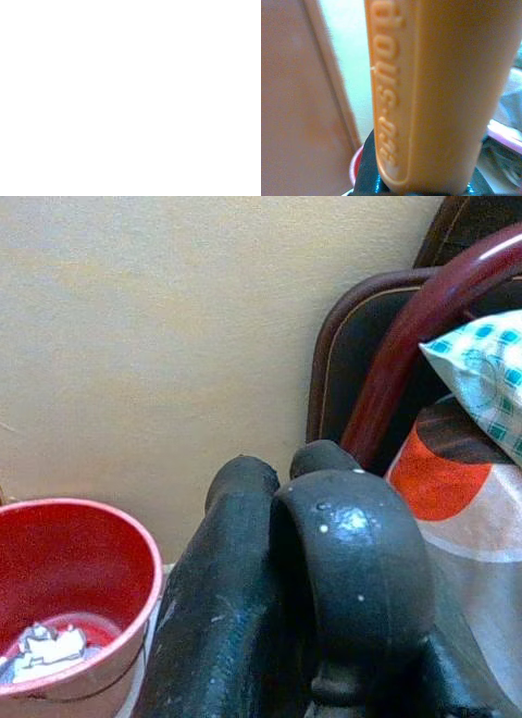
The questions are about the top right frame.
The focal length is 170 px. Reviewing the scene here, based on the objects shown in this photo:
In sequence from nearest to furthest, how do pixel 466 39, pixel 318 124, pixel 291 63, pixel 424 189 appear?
pixel 466 39 < pixel 424 189 < pixel 291 63 < pixel 318 124

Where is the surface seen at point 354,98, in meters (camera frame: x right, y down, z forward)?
(-0.141, 0.001, 0.589)

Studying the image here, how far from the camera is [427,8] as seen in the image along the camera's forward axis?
0.132 feet

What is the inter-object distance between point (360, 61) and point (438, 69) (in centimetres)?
52.2

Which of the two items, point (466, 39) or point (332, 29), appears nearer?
point (466, 39)

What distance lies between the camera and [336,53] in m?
0.489

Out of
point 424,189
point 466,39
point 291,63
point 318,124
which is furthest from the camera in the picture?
point 318,124

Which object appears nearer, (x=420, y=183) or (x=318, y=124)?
(x=420, y=183)

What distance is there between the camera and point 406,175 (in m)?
0.061

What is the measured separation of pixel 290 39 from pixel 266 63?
81 millimetres

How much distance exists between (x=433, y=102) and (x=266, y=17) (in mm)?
471

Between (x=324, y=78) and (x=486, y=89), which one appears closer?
(x=486, y=89)

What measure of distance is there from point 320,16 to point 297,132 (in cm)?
35.0

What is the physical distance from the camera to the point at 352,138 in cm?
66.4

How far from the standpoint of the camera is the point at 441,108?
50 mm

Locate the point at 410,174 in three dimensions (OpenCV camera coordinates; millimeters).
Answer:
(6, 28, 61)

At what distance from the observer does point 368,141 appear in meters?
0.082

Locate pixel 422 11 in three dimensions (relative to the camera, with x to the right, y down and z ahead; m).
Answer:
(0.007, -0.022, 0.041)

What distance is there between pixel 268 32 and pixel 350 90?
0.875 feet

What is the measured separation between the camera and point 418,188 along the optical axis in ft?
0.205

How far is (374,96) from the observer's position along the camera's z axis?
0.200 feet

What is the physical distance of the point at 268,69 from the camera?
409 mm

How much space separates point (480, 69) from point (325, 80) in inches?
20.34
